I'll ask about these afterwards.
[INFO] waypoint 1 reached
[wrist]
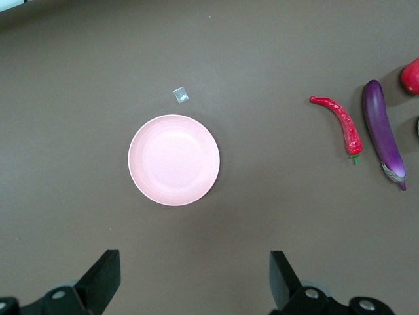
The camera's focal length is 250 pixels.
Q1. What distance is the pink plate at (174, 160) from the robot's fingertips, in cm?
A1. 40.8 centimeters

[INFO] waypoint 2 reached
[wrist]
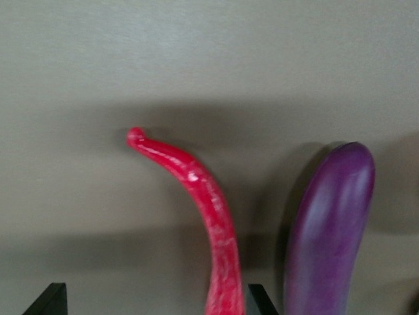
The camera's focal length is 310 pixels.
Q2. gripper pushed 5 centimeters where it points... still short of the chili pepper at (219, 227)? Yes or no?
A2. No

